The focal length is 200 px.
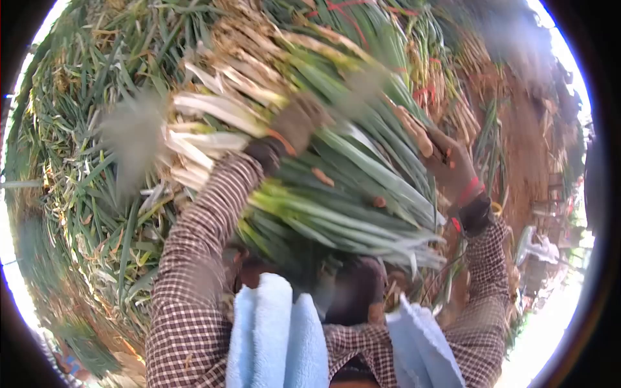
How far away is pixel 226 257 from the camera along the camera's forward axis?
65.9cm

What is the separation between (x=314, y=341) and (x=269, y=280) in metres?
0.105

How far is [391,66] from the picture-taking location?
0.424 m

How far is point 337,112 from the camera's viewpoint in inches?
18.17

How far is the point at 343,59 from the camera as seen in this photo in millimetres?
438

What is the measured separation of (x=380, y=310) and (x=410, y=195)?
27.8 centimetres

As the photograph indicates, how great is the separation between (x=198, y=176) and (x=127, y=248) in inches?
16.67

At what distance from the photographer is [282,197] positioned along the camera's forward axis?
40.9 centimetres

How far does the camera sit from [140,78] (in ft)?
1.548

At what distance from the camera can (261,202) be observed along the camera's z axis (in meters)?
0.403

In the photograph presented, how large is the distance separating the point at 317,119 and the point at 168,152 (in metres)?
0.370

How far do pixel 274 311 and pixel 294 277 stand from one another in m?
0.320

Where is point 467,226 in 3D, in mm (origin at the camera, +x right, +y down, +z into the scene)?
(314, 75, 260)

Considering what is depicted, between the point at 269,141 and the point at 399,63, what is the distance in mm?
437

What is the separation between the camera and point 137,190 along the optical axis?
53.4 centimetres

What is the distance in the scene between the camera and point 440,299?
708 millimetres

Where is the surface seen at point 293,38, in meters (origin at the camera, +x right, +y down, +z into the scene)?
(-0.010, -0.386, 0.414)

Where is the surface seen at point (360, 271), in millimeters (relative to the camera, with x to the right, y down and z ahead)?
(118, 159, 333)
